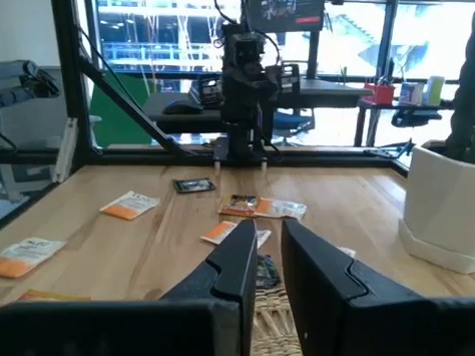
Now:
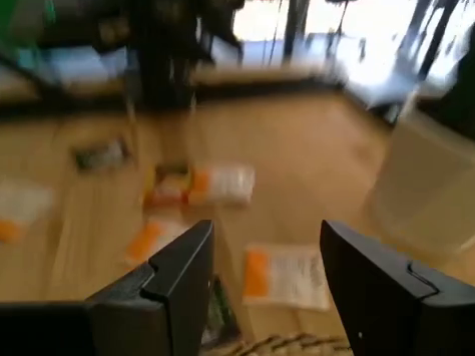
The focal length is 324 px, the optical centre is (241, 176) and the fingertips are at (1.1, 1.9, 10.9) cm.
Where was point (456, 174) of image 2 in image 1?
[455, 183]
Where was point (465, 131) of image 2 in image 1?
[463, 159]
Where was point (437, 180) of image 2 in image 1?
[443, 191]
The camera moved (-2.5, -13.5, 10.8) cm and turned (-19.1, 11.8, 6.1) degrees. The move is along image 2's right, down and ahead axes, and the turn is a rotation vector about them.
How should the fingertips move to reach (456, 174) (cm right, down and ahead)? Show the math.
Match in image 1: (455, 183)
Lens distortion: small
With the camera's turn undone = (455, 183) rotated by (19.1, -11.8, -6.1) degrees = (372, 58)
Disparity in y = 58 - 174 = -116 px
Pixels from centre = 58 - 176 = -118 px
Depth = (focal length · move down - pixels from centre · move ahead) / disparity = (324 · (-13.5) - (-118) · 10.8) / (-116) = (-4374 - (-1274.4)) / (-116) = -3099.6 / (-116) = 26.7 cm
Right of the camera ≈ 17.9 cm
Down from the camera ≈ -0.1 cm
From the fingertips = (right, down, depth) - fingertips = (17.9, -0.1, 26.7) - (1.1, 1.9, 10.9) = (16.8, -2.0, 15.8) cm
Is that point where the fingertips would close? no
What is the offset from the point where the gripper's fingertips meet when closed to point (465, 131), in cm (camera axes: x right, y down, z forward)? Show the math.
Match in image 1: (463, 159)
Lens distortion: small
With the camera's turn undone = (463, 159) rotated by (19.1, -11.8, -6.1) degrees = (381, 33)
Disparity in y = 33 - 131 = -98 px
Pixels from centre = 33 - 176 = -143 px
Depth = (focal length · move down - pixels from centre · move ahead) / disparity = (324 · (-13.5) - (-143) · 10.8) / (-98) = (-4374 - (-1544.4)) / (-98) = -2829.6 / (-98) = 28.9 cm
Right of the camera ≈ 20.2 cm
Down from the camera ≈ -4.0 cm
From the fingertips = (right, down, depth) - fingertips = (20.2, -4.0, 28.9) - (1.1, 1.9, 10.9) = (19.1, -5.9, 18.0) cm
Is that point where the fingertips would close? no
